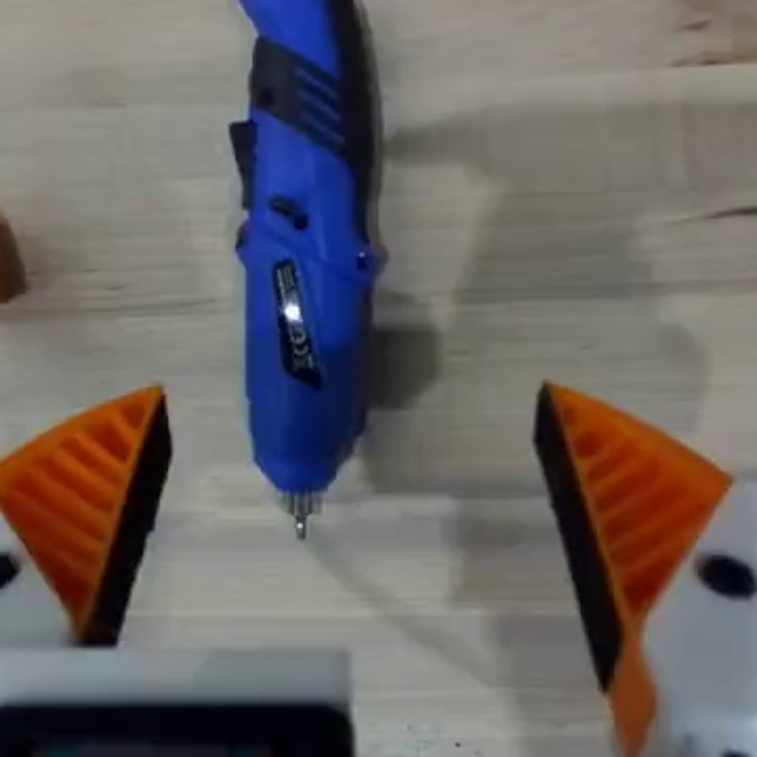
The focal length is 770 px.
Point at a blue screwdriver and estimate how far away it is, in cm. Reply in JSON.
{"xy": [301, 144], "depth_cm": 28.8}
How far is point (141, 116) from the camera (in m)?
0.328
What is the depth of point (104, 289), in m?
0.343
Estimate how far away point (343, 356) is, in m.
0.302
